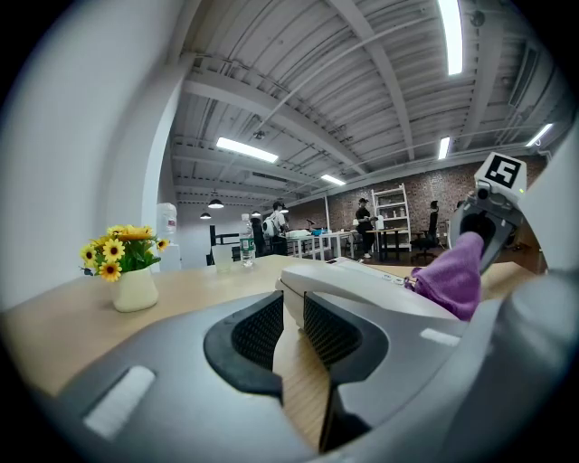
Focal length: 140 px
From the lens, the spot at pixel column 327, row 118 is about 2.3m away.
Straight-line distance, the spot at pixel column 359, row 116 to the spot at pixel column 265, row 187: 4.3m.
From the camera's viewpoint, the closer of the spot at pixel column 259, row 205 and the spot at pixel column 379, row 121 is the spot at pixel column 379, row 121.
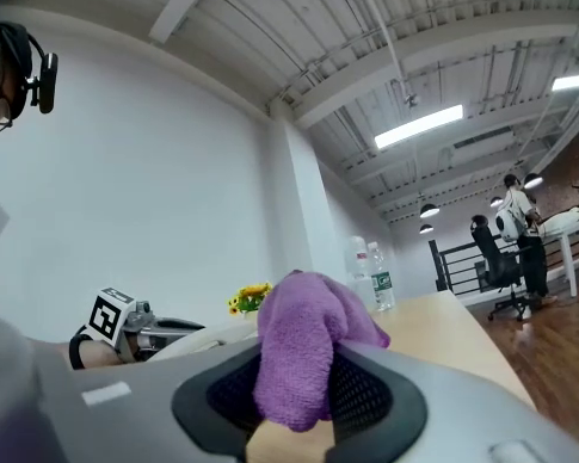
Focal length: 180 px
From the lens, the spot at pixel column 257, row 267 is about 1.2m away.
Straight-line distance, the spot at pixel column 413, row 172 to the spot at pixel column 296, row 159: 3.7m.
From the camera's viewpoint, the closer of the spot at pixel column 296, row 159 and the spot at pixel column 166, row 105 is the spot at pixel column 166, row 105.
